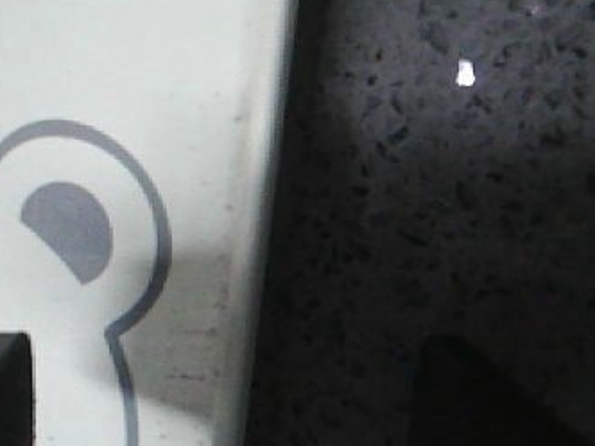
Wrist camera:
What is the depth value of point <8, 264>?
approx. 14.4 centimeters
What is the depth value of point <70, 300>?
approx. 14.2 centimeters
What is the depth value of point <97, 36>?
approx. 13.0 centimeters
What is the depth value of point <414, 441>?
approx. 12.1 centimeters
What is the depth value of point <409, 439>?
approx. 12.3 centimeters
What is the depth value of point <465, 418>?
approx. 10.2 centimeters
